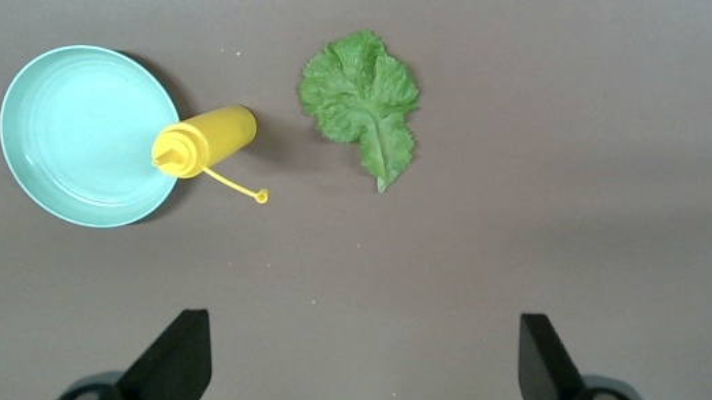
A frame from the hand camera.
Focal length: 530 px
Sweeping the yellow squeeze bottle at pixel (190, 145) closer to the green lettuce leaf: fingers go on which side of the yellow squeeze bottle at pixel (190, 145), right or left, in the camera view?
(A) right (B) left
B
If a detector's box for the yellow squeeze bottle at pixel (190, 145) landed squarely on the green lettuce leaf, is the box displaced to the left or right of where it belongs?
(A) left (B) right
B
